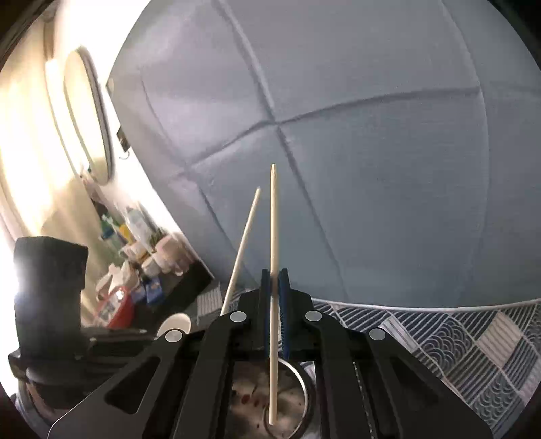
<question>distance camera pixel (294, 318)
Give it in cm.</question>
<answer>approximately 8 centimetres</answer>
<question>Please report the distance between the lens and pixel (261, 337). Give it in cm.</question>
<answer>approximately 7 centimetres</answer>
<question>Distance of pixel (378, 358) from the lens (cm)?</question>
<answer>approximately 5 centimetres</answer>
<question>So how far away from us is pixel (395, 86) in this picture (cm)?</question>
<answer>approximately 12 centimetres</answer>
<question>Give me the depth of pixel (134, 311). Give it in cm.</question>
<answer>approximately 45 centimetres</answer>
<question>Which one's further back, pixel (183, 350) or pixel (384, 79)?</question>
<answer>pixel (384, 79)</answer>
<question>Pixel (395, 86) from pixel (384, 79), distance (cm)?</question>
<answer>approximately 1 centimetre</answer>
